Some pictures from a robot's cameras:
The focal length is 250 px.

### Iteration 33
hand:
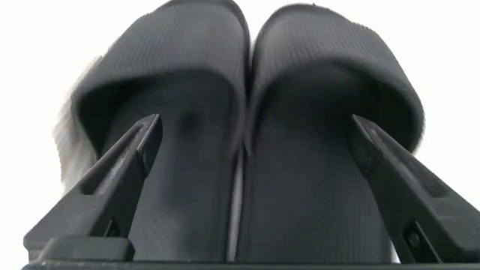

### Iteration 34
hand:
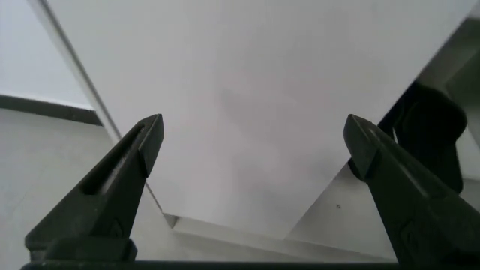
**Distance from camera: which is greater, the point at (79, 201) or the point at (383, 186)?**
The point at (383, 186)

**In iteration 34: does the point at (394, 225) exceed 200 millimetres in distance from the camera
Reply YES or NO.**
NO

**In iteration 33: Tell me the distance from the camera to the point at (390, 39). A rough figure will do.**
185 millimetres

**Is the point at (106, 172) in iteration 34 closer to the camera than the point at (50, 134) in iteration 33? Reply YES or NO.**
YES

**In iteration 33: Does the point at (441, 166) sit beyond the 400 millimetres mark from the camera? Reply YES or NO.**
NO

